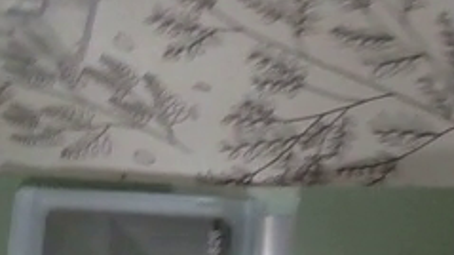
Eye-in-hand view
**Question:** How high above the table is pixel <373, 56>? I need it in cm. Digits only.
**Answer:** 0.0

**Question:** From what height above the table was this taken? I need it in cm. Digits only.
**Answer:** 21.3

